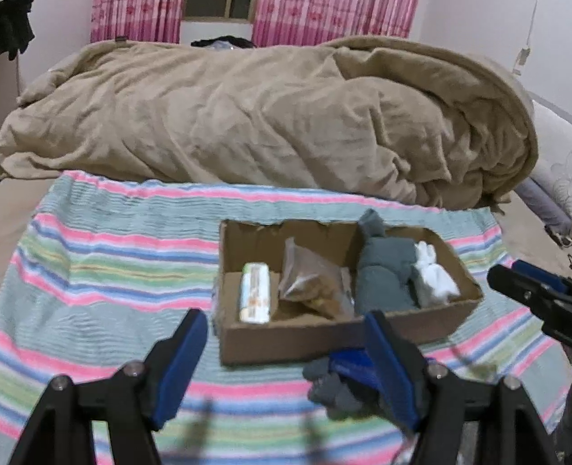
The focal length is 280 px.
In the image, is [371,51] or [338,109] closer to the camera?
[338,109]

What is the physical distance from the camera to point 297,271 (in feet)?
0.808

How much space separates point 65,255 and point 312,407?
317mm

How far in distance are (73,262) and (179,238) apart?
0.470 feet

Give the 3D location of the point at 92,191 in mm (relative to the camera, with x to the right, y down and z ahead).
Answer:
(-257, -58, 302)

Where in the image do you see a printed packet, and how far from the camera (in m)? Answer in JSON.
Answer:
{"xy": [256, 292], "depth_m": 0.216}

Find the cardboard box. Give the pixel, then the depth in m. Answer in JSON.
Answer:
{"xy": [330, 337], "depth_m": 0.197}

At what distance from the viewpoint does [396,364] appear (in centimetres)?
8.0

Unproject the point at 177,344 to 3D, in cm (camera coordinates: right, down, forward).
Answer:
(-3.9, 4.0, 8.7)

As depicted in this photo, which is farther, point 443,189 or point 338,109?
point 443,189

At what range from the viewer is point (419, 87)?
1.420ft

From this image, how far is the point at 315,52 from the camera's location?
1.790 feet

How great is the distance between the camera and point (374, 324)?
10.6cm

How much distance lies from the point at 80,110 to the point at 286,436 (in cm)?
56.6

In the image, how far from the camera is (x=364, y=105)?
1.316 ft

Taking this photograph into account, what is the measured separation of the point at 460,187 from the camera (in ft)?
1.698

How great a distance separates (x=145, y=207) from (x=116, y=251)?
0.074 meters

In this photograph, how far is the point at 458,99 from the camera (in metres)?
0.403

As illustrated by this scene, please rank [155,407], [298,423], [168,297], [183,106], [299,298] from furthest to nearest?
[183,106]
[168,297]
[299,298]
[298,423]
[155,407]
